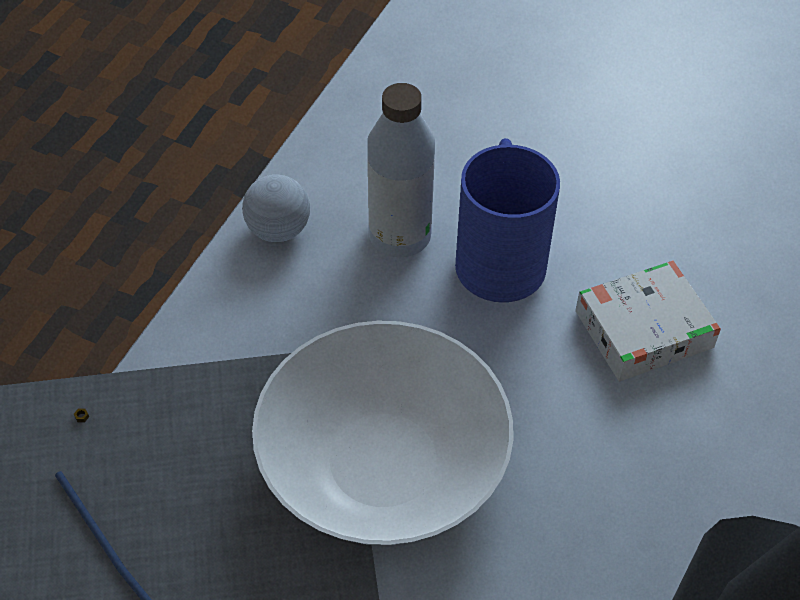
The estimated depth of the bottle at pixel (400, 174) from the camera is 0.999 metres.
The distance separating the ball at pixel (276, 208) and the bottle at pixel (400, 174) is roughly 0.114 metres.
The ball at pixel (276, 208) sits 1.047 metres from the camera.
The camera sees the bowl at pixel (382, 432) at a depth of 0.970 metres.
Measured in 3D, the distance from the mug at pixel (500, 240) to the bowl at pixel (382, 432) is 0.174 metres.
In camera coordinates, the mug at pixel (500, 240) has a depth of 0.991 metres.
Comparing the spot at (362, 326) with the spot at (224, 212), the object at greater depth is the spot at (224, 212).
